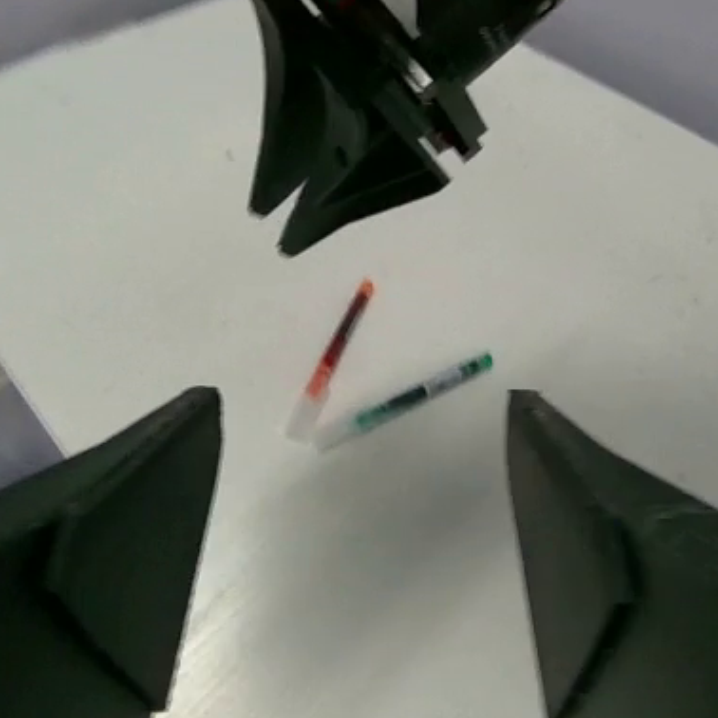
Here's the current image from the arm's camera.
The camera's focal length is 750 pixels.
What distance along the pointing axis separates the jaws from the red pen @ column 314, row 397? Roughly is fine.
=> 7 inches
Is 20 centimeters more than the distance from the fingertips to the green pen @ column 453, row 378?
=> no
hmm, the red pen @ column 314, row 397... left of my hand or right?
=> left
